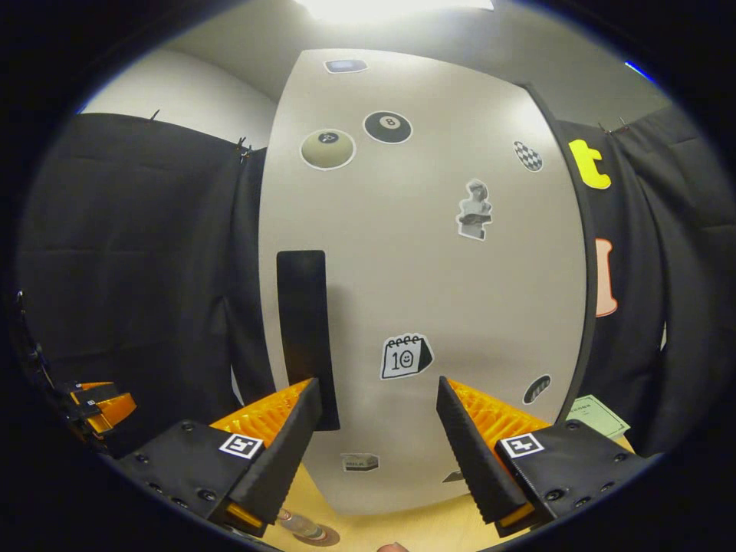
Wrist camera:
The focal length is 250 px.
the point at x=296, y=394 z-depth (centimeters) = 12
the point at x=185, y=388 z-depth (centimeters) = 77
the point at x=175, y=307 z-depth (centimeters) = 79
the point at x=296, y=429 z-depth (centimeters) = 9
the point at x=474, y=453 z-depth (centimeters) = 7
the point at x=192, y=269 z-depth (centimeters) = 85
